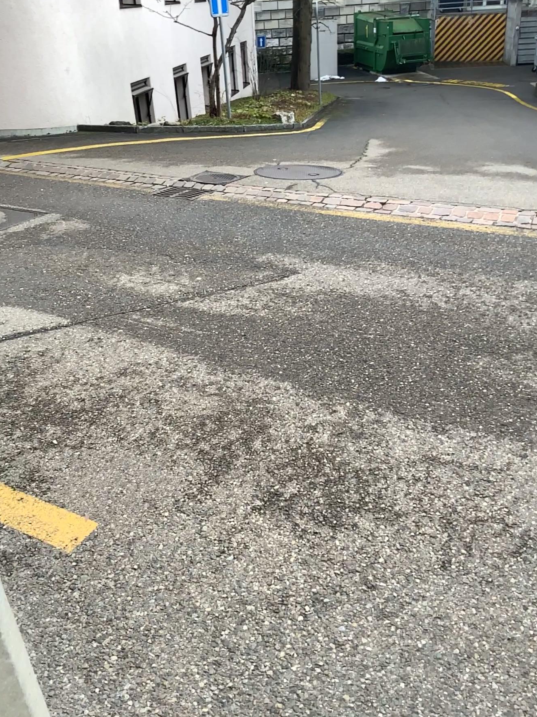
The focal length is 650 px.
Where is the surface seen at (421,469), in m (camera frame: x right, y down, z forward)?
(0.59, 0.43, 2.51)

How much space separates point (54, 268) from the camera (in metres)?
4.50

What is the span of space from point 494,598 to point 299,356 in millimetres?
1630

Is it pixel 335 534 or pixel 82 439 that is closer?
pixel 335 534

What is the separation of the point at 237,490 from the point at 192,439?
39cm

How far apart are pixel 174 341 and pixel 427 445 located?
4.94ft

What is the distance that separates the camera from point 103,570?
2.09 metres

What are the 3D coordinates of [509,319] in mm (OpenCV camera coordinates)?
(1366, -218, 3678)

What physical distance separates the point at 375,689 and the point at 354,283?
2.82 meters

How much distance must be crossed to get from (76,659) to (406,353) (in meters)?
2.15

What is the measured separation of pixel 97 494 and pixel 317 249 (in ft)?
9.36

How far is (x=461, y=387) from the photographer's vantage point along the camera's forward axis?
3.05m

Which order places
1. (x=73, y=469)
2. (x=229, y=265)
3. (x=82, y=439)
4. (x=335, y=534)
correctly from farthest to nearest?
(x=229, y=265)
(x=82, y=439)
(x=73, y=469)
(x=335, y=534)

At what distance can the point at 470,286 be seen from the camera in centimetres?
412

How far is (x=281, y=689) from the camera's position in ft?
5.69

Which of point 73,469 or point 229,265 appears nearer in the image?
point 73,469

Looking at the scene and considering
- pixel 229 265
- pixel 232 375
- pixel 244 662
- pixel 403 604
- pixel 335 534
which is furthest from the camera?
pixel 229 265

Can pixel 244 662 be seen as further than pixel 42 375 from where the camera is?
No

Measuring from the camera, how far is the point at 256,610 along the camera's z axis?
76.8 inches

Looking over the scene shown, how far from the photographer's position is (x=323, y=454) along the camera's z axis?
2612 millimetres

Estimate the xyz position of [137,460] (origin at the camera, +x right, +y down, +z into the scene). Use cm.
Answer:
(-52, 41, 259)

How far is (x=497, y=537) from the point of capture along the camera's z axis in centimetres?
219

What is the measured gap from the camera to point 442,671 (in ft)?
5.80
